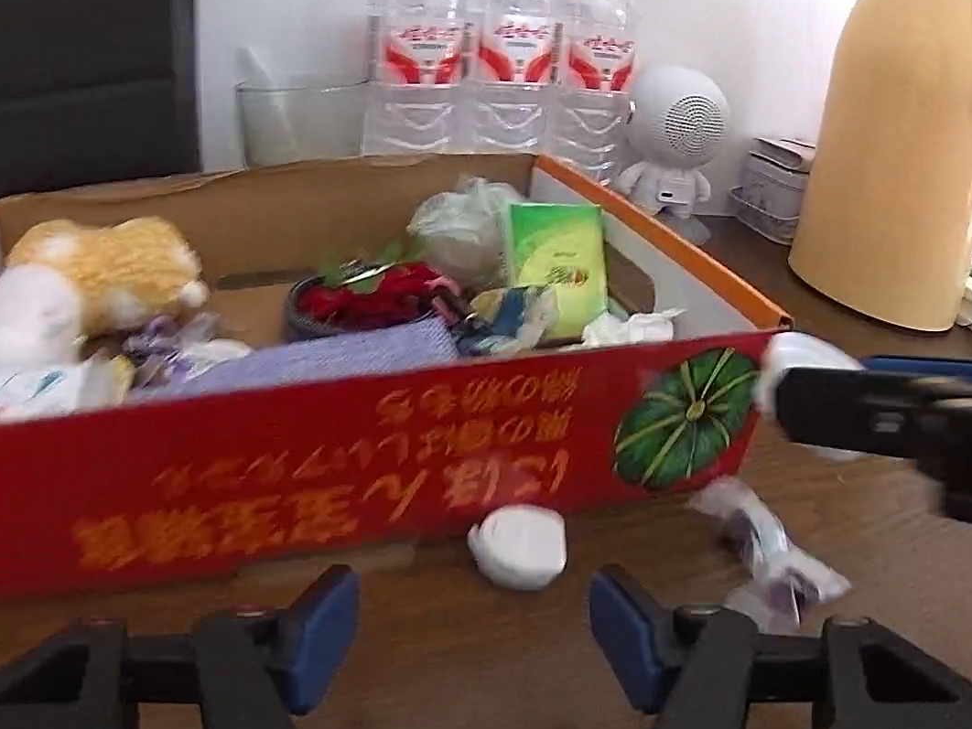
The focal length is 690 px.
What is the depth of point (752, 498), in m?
0.232
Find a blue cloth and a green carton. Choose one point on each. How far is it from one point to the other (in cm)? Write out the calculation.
Blue cloth: at (342, 351), depth ≈ 27.3 cm
Green carton: at (557, 254), depth ≈ 31.7 cm
Difference in the image plane ≈ 10.5 cm
Depth difference = 31.7 - 27.3 = 4.4 cm
Straight-line distance = sqrt(difference in the image plane^2 + depth difference^2) = sqrt(10.5^2 + 4.4^2) = 11.4 cm
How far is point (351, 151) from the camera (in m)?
0.404
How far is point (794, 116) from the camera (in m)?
0.538
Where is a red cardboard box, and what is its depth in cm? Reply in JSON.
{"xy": [260, 457], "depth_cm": 17.4}
